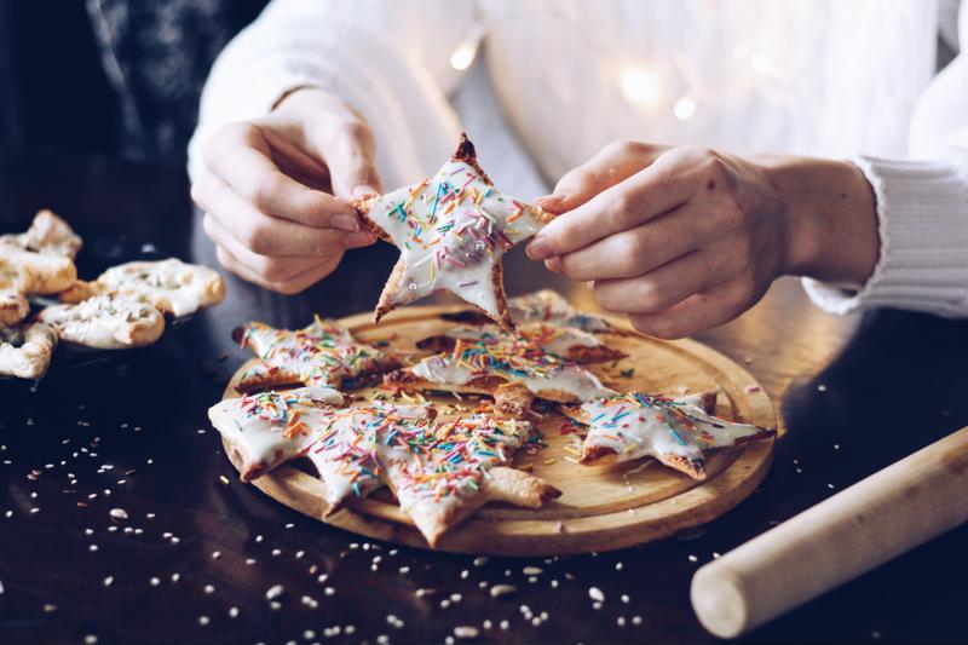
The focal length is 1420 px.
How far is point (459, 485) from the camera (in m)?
0.633
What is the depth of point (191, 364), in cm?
80.5
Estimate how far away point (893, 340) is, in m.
0.860
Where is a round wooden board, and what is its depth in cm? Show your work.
Position in the image: (582, 490)
Edge pixels: (234, 461), (771, 442)
Span in the image = sqrt((771 - 234)^2 + (461 - 442)^2) = 537 px
Physical span ≈ 25.0 cm
Distance = focal length * physical span / span in the image = 1420 * 25.0 / 537 = 66.1 cm
